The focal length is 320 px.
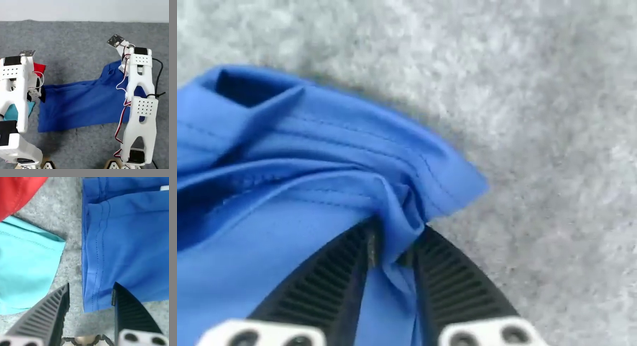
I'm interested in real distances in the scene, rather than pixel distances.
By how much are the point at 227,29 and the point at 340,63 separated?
3.1 cm

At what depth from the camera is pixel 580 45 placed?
11.1cm

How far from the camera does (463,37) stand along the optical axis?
0.103m

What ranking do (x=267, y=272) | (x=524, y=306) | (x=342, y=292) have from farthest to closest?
(x=524, y=306) > (x=267, y=272) > (x=342, y=292)

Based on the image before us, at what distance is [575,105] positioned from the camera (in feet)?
0.384

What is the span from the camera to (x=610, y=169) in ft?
0.418

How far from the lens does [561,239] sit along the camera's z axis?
133mm

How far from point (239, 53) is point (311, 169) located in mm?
38

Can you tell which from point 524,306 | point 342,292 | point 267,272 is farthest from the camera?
point 524,306

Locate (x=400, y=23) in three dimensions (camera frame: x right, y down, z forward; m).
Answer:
(-0.004, -0.045, 0.098)

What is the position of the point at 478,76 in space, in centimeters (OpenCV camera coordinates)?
(2.1, -3.2, 10.7)

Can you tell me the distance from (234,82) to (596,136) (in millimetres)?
123

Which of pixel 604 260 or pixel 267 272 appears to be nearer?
pixel 267 272

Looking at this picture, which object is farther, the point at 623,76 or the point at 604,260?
the point at 604,260

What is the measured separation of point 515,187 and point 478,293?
0.047 meters

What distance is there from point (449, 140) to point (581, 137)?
0.051 m

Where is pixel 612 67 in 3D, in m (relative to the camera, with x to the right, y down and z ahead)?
(0.071, -0.038, 0.115)

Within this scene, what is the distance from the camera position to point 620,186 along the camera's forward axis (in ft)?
0.428

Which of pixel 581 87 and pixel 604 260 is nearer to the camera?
pixel 581 87

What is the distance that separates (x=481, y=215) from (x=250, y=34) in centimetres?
9.6

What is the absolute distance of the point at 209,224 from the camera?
0.101 metres

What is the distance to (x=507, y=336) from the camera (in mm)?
75

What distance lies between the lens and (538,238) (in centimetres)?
13.0
